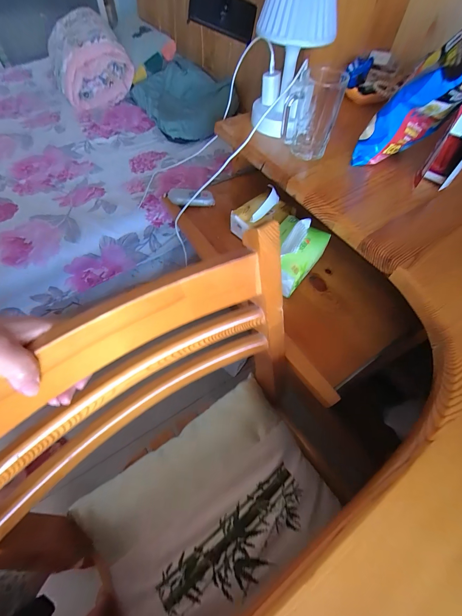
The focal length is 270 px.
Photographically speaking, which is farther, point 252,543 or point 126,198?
point 126,198

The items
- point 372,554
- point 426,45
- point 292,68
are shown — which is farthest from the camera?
point 426,45

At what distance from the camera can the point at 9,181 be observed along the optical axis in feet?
2.919

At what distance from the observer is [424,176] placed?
1.585 feet

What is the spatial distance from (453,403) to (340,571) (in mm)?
201

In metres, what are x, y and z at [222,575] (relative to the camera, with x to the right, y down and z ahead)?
(-0.012, 0.363, 0.368)

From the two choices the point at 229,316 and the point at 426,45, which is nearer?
the point at 229,316

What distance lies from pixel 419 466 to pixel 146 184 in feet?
3.090

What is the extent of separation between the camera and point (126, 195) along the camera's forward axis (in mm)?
842

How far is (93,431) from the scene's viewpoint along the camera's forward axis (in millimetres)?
340

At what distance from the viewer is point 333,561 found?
0.221 m

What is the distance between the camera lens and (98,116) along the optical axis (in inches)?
42.71

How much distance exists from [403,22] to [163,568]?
50.38 inches

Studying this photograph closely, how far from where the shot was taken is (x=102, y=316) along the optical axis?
0.259 m

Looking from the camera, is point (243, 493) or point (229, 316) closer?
point (229, 316)

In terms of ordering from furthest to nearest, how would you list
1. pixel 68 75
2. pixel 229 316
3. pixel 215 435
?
pixel 68 75 → pixel 215 435 → pixel 229 316

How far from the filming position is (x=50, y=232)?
774 mm

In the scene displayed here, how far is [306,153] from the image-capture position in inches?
20.52

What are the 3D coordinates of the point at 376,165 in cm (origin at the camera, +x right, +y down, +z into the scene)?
(28.0, -27.4, 52.1)

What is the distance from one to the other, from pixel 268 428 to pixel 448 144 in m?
0.573

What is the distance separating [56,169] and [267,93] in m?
0.754

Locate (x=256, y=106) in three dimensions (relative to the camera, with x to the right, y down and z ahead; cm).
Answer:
(5.5, -43.4, 58.4)

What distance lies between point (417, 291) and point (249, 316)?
0.787ft
